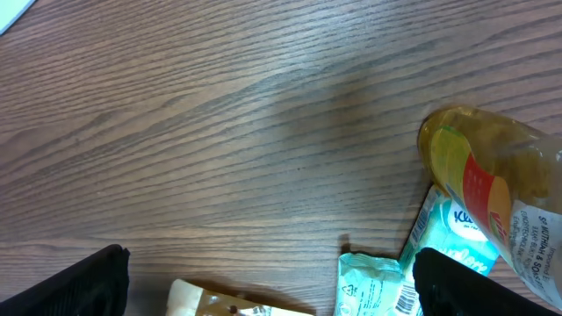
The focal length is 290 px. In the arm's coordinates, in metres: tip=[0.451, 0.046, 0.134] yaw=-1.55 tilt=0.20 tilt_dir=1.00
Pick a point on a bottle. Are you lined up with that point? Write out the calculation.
Bottle: at (493, 159)
Going straight down, the gripper lands at: (309, 147)
Gap right in the picture ~ 0.080 m
Gap up in the picture ~ 0.027 m, after correcting for the viewing angle (in raw pixels, the point is below the landing spot)
Picture right, in the arm's axes = (cos(yaw), sin(yaw)) = (cos(-1.55), sin(-1.55)) = (0.021, -1.000)
Picture up, in the arm's axes = (-sin(yaw), cos(yaw)) = (1.000, 0.021)
Move = gap right * picture right + gap up * picture up = 0.080 * (0.021, -1.000) + 0.027 * (1.000, 0.021) = (0.029, -0.079) m
New position = tip + move = (0.451, 0.046) + (0.029, -0.079) = (0.480, -0.033) m
Length of the move = sqrt(0.029**2 + (-0.079)**2) = 0.084 m
Lined up (within 0.02 m)? 0.084 >= 0.02, so no
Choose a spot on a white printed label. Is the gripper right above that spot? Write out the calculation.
White printed label: at (536, 233)
Going straight down, the gripper lands at: (309, 147)
Gap right in the picture ~ 0.079 m
Gap up in the picture ~ 0.013 m, after correcting for the viewing angle (in raw pixels, the point is below the landing spot)
Picture right, in the arm's axes = (cos(yaw), sin(yaw)) = (cos(-1.55), sin(-1.55)) = (0.021, -1.000)
Picture up, in the arm's axes = (-sin(yaw), cos(yaw)) = (1.000, 0.021)
Move = gap right * picture right + gap up * picture up = 0.079 * (0.021, -1.000) + 0.013 * (1.000, 0.021) = (0.015, -0.079) m
New position = tip + move = (0.451, 0.046) + (0.015, -0.079) = (0.466, -0.033) m
Length of the move = sqrt(0.015**2 + (-0.079)**2) = 0.080 m
Lined up (within 0.02 m)? 0.080 >= 0.02, so no
